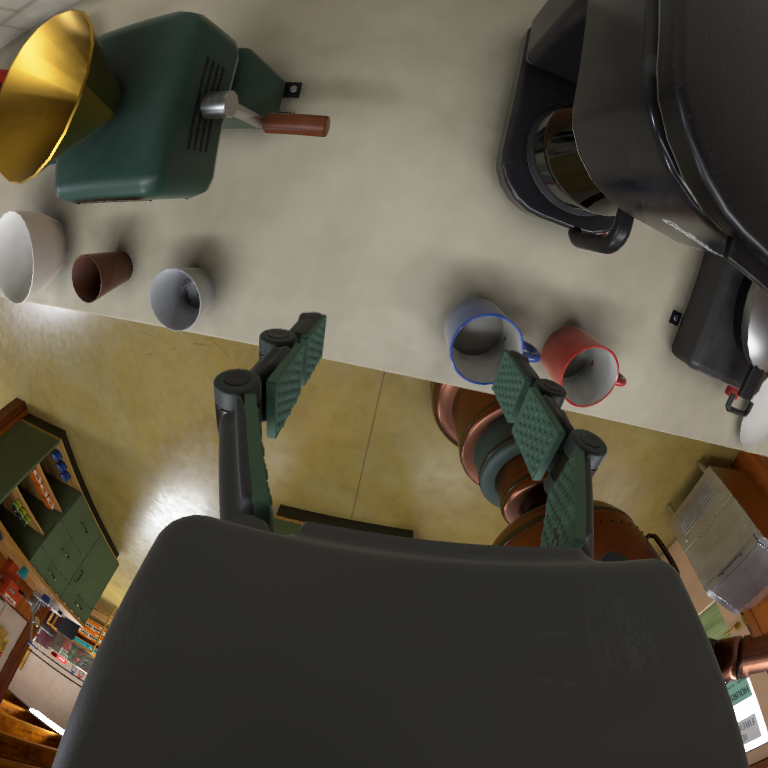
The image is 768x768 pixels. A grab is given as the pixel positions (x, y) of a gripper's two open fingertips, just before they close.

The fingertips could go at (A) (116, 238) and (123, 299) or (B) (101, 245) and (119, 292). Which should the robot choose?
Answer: B

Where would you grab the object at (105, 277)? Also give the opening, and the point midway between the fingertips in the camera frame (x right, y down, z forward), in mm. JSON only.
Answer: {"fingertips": [[108, 244], [116, 297]], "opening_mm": 77, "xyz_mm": [-378, -157, 375]}

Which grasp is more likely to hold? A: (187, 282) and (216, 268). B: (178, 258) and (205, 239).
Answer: A

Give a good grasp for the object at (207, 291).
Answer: [[190, 285], [219, 273]]

